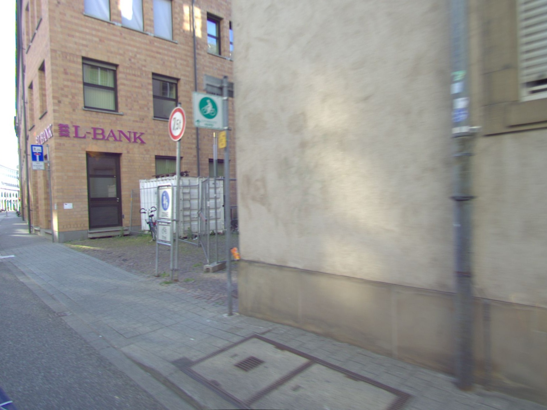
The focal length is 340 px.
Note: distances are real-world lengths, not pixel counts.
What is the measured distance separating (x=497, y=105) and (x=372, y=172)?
3.32 feet

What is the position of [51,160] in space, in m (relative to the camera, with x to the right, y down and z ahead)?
(-8.88, -1.72, 13.00)

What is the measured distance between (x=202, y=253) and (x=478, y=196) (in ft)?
26.2

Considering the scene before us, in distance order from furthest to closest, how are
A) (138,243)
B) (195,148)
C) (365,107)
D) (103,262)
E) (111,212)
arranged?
(195,148), (111,212), (138,243), (103,262), (365,107)

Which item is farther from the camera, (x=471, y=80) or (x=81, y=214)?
(x=81, y=214)

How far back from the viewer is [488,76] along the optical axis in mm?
2511

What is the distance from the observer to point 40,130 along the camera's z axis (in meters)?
14.6

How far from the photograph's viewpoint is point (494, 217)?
8.33ft

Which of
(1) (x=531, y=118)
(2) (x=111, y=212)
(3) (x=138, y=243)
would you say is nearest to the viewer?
(1) (x=531, y=118)

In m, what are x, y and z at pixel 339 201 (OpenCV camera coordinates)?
(0.64, -0.03, 3.36)

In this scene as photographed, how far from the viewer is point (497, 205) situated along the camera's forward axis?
2516 millimetres

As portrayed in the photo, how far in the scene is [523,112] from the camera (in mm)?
2378

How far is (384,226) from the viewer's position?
3.08 meters

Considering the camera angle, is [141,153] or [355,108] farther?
[141,153]

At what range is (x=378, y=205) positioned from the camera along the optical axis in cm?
309

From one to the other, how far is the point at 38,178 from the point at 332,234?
18456mm

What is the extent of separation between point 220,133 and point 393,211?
7.50 feet

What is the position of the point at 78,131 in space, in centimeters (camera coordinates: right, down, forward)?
(-781, -287, 1309)

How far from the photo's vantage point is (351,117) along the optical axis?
3244mm

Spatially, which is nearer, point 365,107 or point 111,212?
point 365,107

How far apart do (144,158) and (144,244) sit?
461cm

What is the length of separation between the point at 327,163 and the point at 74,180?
12762 mm

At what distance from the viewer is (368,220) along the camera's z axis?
318cm
